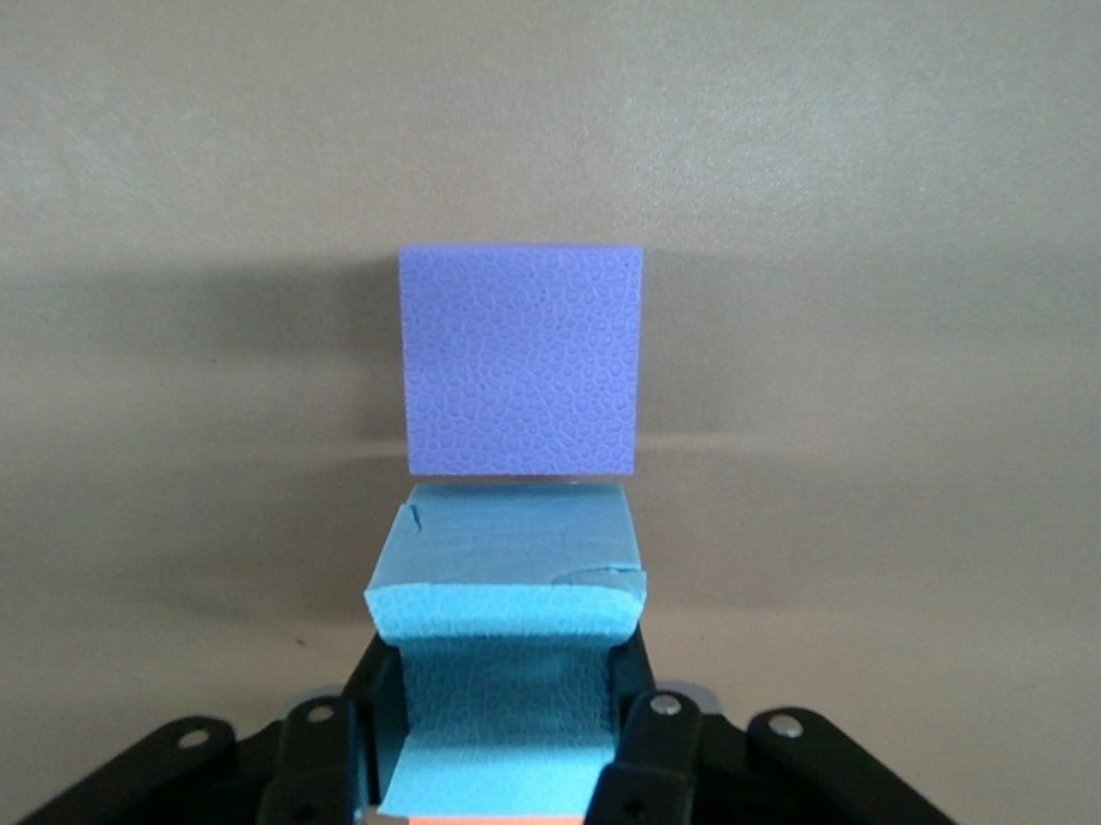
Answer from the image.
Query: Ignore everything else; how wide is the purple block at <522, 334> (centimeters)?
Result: 5.8
